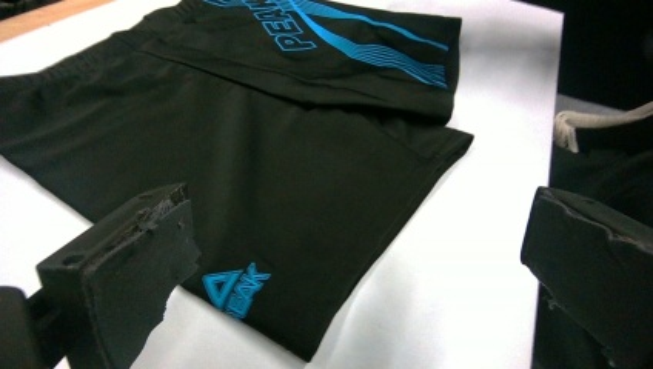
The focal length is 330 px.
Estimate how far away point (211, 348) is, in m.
0.156
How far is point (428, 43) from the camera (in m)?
0.365
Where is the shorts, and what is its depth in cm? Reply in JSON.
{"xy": [270, 154], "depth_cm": 23.5}
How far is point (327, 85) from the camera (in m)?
0.279
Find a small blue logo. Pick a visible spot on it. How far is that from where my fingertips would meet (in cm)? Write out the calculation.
Where the fingertips would meet: pixel (356, 203), depth ≈ 11.2 cm
Small blue logo: pixel (234, 289), depth ≈ 16.6 cm
Forward = object depth − fingertip depth = 16.6 − 11.2 = 5.4 cm
Right of the fingertips ≈ -5.6 cm
Down from the fingertips ≈ 4.6 cm
Distance = √(forward² + right² + down²) = √(5.4² + (-5.6)² + 4.6²) = 9.0 cm
